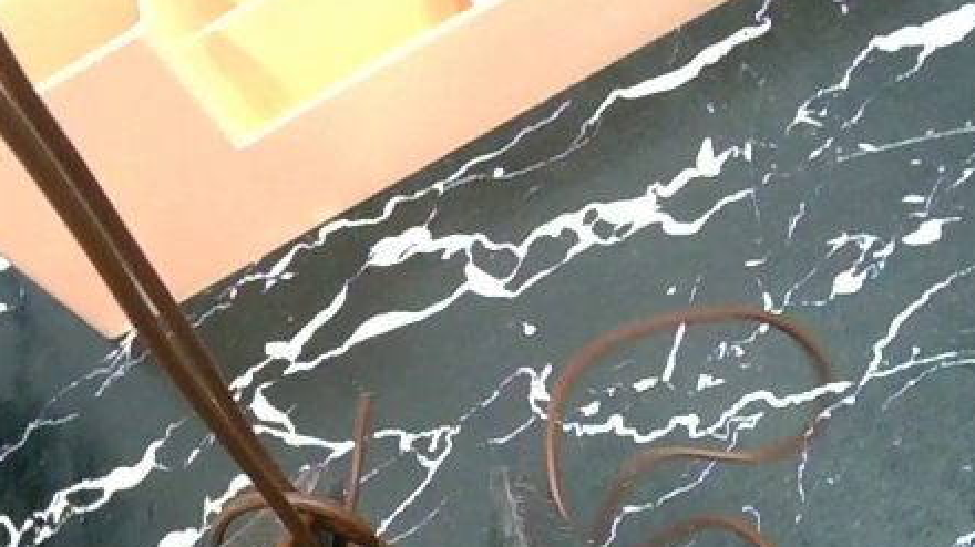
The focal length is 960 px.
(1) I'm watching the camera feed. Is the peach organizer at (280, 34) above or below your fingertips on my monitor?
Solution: above
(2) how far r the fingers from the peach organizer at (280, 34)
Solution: around 19.0 centimetres
